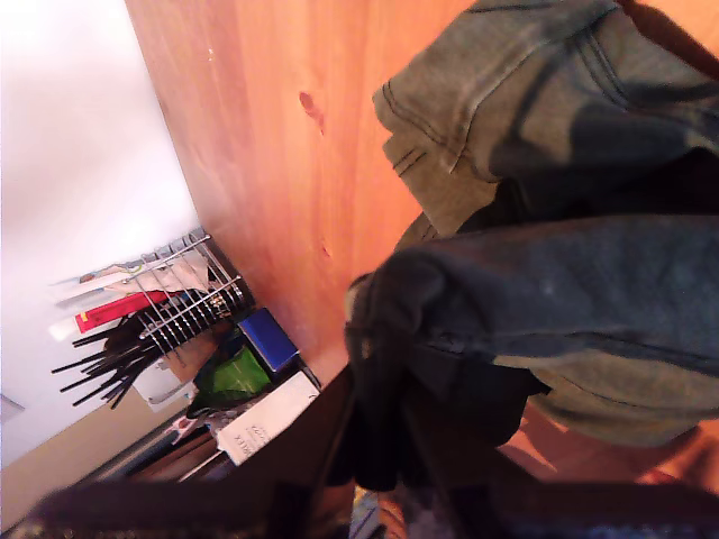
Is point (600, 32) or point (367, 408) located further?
point (600, 32)

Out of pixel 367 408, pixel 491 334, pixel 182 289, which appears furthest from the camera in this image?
pixel 182 289

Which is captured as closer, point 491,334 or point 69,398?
point 491,334

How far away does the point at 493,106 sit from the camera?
0.536ft

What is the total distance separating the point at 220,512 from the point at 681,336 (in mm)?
129

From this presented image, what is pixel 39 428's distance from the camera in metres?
0.96

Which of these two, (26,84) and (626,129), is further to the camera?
(26,84)

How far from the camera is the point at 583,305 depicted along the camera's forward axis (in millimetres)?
128

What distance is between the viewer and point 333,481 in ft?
0.29

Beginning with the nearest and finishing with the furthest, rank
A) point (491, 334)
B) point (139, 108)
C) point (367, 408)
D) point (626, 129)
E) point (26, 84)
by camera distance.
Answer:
1. point (367, 408)
2. point (491, 334)
3. point (626, 129)
4. point (26, 84)
5. point (139, 108)

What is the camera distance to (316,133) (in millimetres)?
332

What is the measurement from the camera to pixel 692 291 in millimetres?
133

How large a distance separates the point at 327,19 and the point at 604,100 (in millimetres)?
160

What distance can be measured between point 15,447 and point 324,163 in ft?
3.12

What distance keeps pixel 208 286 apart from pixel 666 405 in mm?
710

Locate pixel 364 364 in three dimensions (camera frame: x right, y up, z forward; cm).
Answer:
(0.0, -1.8, 9.8)

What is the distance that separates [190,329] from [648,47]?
74.8cm

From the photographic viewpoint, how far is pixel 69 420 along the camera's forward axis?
1.01 m

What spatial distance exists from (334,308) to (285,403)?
1.083ft

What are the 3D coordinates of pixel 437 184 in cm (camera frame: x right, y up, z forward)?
(2.8, 3.3, 20.2)

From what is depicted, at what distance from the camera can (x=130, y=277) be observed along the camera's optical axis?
0.78 metres

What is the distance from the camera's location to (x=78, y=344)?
801 mm

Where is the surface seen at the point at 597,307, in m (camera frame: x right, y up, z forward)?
(0.058, -0.010, 0.129)
